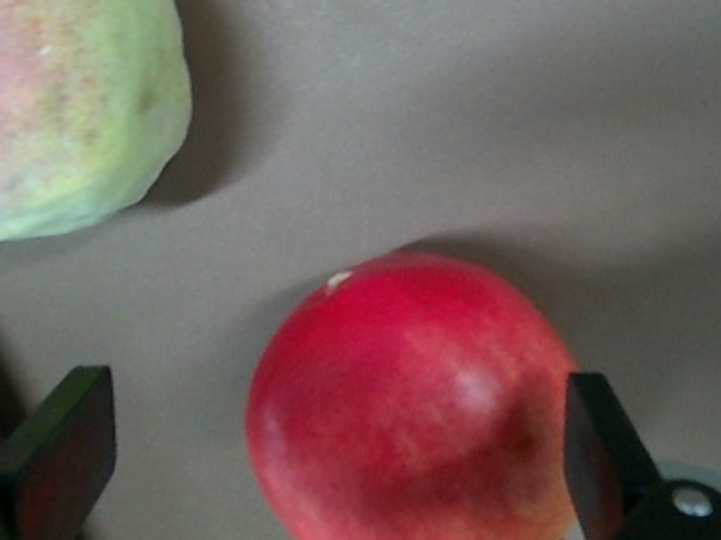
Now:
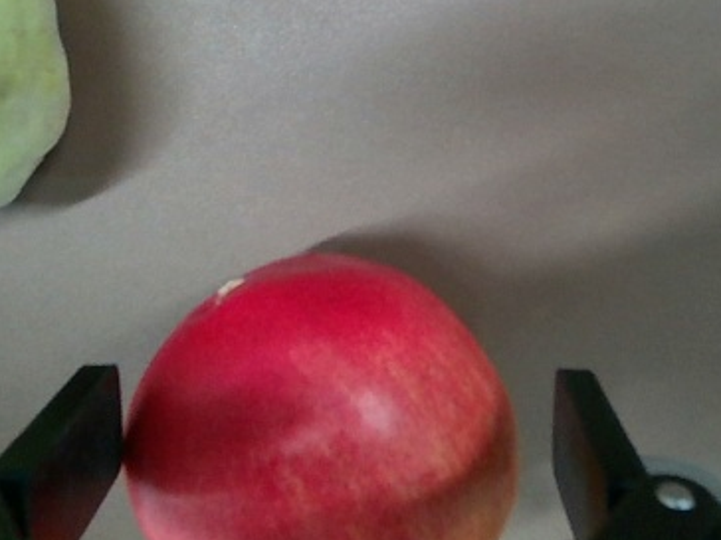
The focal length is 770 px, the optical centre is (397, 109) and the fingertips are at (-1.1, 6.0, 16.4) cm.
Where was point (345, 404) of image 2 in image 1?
[454, 378]
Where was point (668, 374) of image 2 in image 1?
out of view
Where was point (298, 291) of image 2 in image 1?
[405, 282]
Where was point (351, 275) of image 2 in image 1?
[451, 270]
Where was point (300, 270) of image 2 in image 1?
[403, 265]
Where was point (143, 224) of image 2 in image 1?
[247, 224]
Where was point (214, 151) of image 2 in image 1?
[315, 159]
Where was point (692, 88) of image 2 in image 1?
out of view
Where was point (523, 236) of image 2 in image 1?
[595, 241]
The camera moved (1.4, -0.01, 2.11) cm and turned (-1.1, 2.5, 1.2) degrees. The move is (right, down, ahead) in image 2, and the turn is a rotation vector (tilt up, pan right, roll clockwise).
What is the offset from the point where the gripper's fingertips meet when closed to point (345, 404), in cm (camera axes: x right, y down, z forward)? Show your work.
In image 1: (454, 378)
Lens distortion: small
With the camera's turn undone = (454, 378) rotated by (1.1, -2.5, -1.2) degrees = (425, 360)
Shift in x = 425 - 345 = 80 px
Pixels from centre = 425 - 397 = 28 px
Depth = (focal length * move right - pixels from centre * move ahead) / shift = (770 * 1.4 - 28 * 2.11) / 80 = (1078 - 59.08) / 80 = 1018.92 / 80 = 12.7 cm
Right of the camera = (x - centre x) * depth / focal length = (345 - 397) * 12.7 / 770 = -0.9 cm
Down from the camera = (y - centre y) * depth / focal length = (404 - 109) * 12.7 / 770 = 4.9 cm
From the fingertips = (right, down, depth) - fingertips = (-0.9, 4.9, 12.7) - (-1.1, 6.0, 16.4) = (0.2, -1.1, -3.7) cm
Is that point where the fingertips would close? maybe
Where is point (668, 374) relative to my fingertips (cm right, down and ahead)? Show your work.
In image 1: out of view, so can't triangulate
Depth by eye: about 18.9 cm
Right of the camera = (x - centre x) * depth / focal length = (668 - 397) * 18.9 / 770 = 6.7 cm
Down from the camera = (y - centre y) * depth / focal length = (374 - 109) * 18.9 / 770 = 6.5 cm
From the fingertips = (right, down, depth) - fingertips = (6.7, 6.5, 18.9) - (-1.1, 6.0, 16.4) = (7.8, 0.5, 2.5) cm
Is that point where the fingertips would close? no
